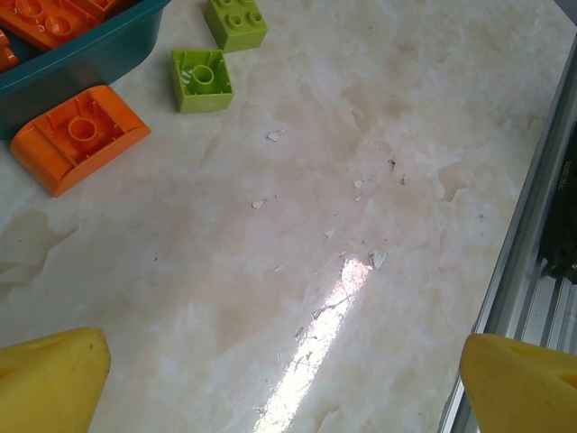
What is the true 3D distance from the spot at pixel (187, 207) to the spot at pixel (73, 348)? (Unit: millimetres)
~140 mm

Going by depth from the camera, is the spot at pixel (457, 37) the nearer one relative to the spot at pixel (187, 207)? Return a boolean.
False

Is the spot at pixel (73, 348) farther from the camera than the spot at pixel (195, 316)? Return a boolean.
False

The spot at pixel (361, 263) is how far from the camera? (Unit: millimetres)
~253 mm

